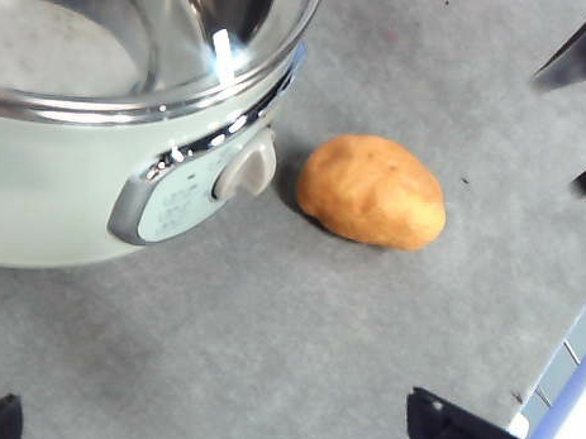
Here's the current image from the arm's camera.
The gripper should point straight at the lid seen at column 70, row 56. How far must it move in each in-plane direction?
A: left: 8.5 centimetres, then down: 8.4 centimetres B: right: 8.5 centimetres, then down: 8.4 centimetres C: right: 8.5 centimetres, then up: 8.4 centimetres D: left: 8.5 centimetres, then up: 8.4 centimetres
D
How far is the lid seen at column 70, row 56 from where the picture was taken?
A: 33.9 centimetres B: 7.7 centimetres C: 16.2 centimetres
A
